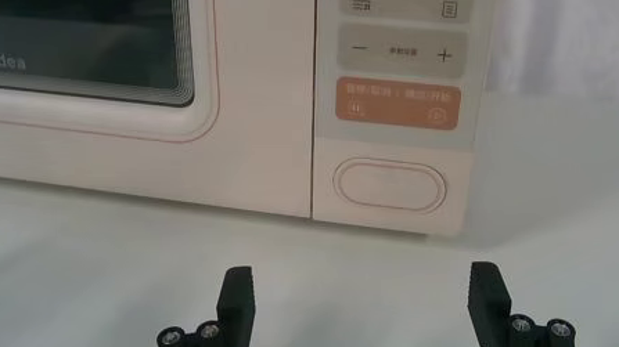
Figure out the length of the button at x=371, y=183.

5.7 centimetres.

In this picture, how far from the camera is the button at x=371, y=183?

28.1 centimetres.

